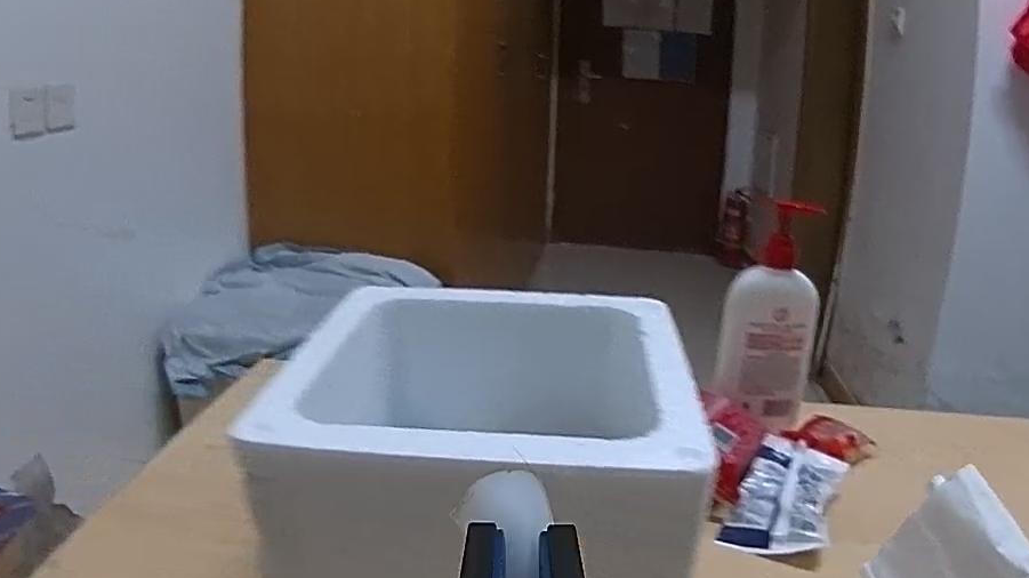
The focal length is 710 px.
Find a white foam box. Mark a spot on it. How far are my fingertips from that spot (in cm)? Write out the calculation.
Where the fingertips would meet: pixel (515, 547), depth ≈ 13.1 cm
White foam box: pixel (413, 395), depth ≈ 40.1 cm
Ahead = object depth - fingertip depth = 40.1 - 13.1 = 27.0 cm
Right of the fingertips ≈ -5.9 cm
Down from the fingertips ≈ -1.6 cm
Distance = sqrt(ahead^2 + right^2 + down^2) = sqrt(27.0^2 + (-5.9)^2 + (-1.6)^2) = 27.7 cm
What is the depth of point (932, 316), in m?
1.612
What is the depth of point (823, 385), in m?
2.474
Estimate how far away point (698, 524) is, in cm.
23.7
